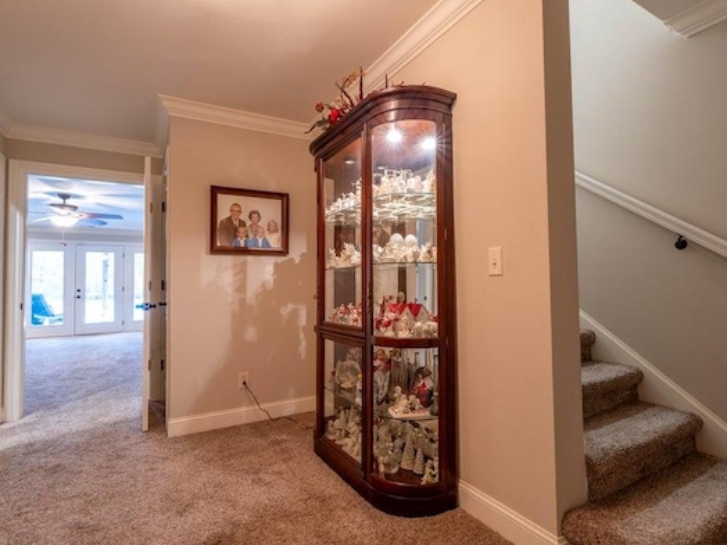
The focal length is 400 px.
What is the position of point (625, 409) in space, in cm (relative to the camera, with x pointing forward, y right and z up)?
(218, 142, -74)

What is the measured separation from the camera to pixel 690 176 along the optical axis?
2097mm

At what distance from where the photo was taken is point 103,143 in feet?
12.0

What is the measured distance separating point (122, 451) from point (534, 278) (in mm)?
2696

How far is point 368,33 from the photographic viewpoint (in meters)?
2.19

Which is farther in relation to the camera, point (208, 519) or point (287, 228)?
point (287, 228)

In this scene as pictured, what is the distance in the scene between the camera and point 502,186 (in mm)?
1664

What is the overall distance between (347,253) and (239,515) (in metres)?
1.39

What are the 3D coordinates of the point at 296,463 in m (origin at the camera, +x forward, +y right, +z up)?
(2.39, -0.39, -1.12)

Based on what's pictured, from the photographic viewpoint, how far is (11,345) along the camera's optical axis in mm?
3267

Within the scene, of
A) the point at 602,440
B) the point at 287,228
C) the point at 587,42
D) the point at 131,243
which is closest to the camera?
the point at 602,440

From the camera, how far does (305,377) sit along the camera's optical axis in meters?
3.38

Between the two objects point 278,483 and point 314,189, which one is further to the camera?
point 314,189

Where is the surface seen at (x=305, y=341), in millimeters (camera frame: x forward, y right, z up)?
(3379, -476, -574)

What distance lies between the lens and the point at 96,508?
196 centimetres

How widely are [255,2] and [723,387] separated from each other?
2.96m

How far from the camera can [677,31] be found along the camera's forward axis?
213 cm

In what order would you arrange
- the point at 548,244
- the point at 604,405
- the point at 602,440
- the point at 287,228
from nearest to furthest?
the point at 548,244, the point at 602,440, the point at 604,405, the point at 287,228

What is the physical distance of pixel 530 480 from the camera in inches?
61.5

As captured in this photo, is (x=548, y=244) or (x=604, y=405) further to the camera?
(x=604, y=405)

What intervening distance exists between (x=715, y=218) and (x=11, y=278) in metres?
4.77

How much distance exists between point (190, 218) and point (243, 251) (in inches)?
17.4

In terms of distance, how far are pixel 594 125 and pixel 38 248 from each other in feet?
32.7
